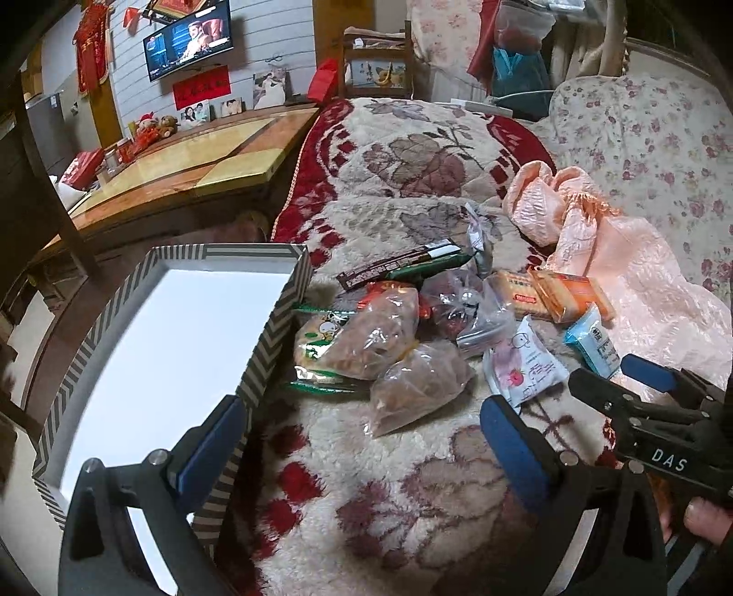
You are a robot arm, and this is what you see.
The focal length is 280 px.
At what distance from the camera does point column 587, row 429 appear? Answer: 6.9 inches
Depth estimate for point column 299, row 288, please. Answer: 9.3 inches
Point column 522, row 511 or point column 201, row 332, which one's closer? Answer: point column 522, row 511
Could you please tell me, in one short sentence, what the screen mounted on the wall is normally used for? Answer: It is normally used for watching shows and other video.
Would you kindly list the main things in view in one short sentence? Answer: There are several wrapped packets and plastic bags, a white tray with a striped rim, a patterned blanket, a pink cloth, a table, a chair, a television and gripper jaws.
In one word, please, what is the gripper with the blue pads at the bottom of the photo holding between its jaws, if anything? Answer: Nothing
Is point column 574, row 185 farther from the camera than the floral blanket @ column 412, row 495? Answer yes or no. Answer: yes
